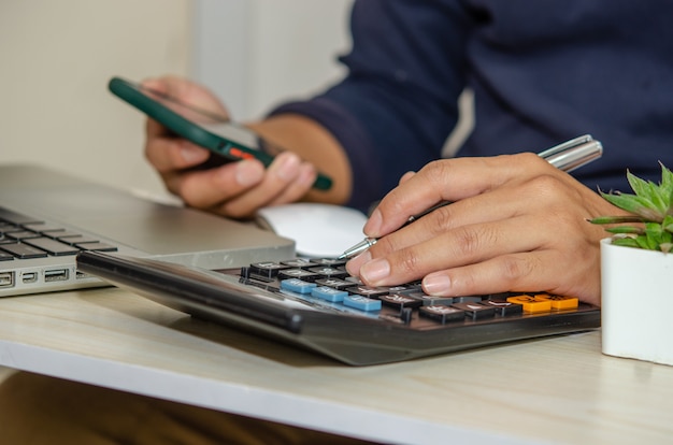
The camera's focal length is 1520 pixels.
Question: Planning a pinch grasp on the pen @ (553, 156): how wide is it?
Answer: 0.4 inches

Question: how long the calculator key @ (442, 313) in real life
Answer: 0.6 inches

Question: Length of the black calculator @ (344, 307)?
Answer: 7.3 inches

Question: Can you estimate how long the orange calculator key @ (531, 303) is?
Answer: 0.7 inches

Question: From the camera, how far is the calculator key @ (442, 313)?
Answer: 21.1 inches

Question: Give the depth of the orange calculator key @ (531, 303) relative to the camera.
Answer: 22.5 inches

